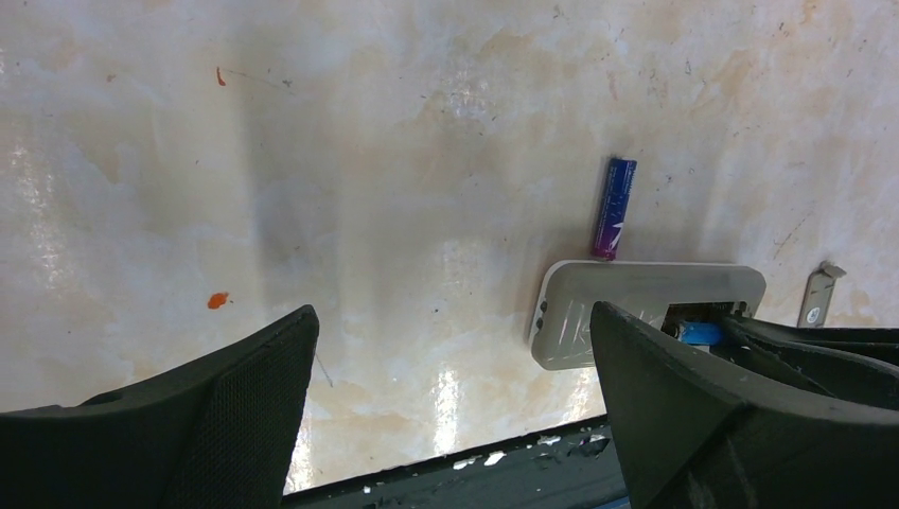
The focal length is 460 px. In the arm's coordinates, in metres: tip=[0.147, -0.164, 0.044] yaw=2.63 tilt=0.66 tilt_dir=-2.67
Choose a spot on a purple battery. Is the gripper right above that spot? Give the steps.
Purple battery: pixel (622, 169)
Going straight down, the gripper lands at: (422, 277)
Error right in the image ≈ 0.084 m
Error up in the image ≈ 0.039 m
Image right, in the arm's axes = (cos(yaw), sin(yaw)) = (cos(2.63), sin(2.63)) = (-0.872, 0.490)
Image up, in the arm's axes = (-sin(yaw), cos(yaw)) = (-0.490, -0.872)
Move = error right × image right + error up × image up = 0.084 × (-0.872, 0.490) + 0.039 × (-0.490, -0.872) = (-0.092, 0.007) m
New position = tip + move = (0.147, -0.164) + (-0.092, 0.007) = (0.055, -0.157) m
Distance to move = √((-0.092)² + 0.007²) = 0.092 m
Lined up (within 0.02 m)? 0.092 ≥ 0.02, so no
